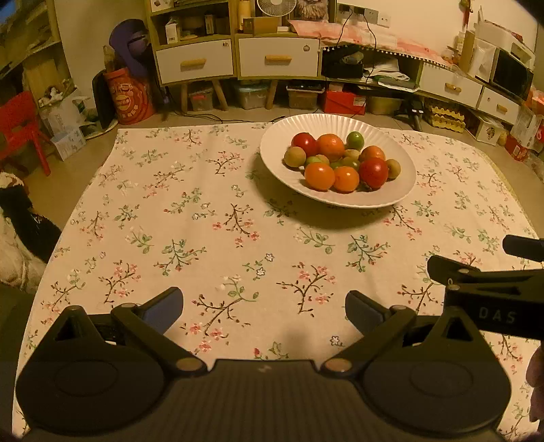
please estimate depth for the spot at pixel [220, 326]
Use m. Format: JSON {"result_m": 0.21}
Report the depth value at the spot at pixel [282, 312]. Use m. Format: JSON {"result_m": 0.22}
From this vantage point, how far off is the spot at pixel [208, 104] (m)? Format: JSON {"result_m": 1.18}
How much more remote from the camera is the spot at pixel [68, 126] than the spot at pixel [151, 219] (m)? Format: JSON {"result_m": 0.76}
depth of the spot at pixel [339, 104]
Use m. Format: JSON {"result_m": 1.12}
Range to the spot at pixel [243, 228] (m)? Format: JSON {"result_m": 0.28}
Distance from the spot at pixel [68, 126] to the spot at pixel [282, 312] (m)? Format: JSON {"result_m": 1.59}
